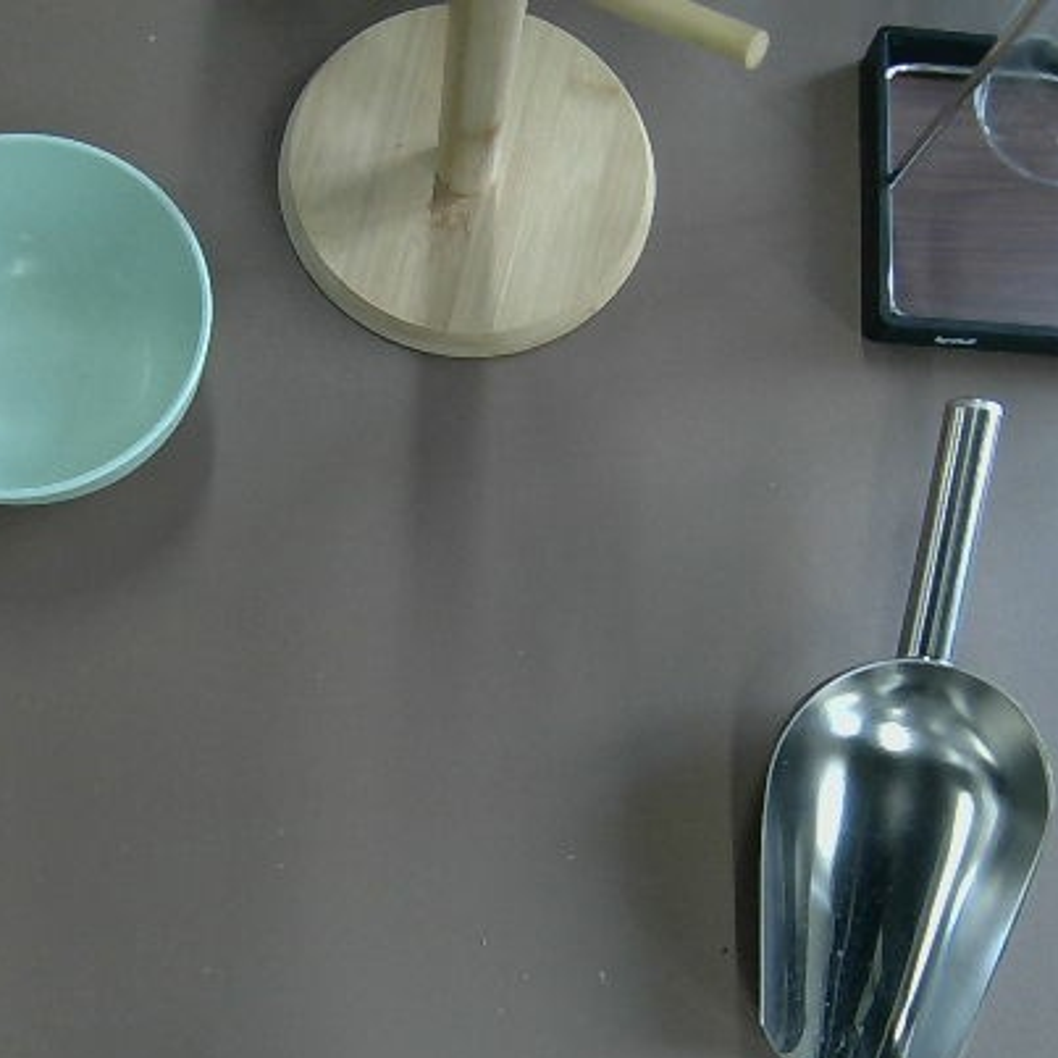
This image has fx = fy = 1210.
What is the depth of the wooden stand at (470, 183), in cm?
49.0
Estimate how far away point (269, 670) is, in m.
0.45
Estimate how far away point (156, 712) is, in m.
0.45
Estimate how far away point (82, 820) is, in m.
0.44
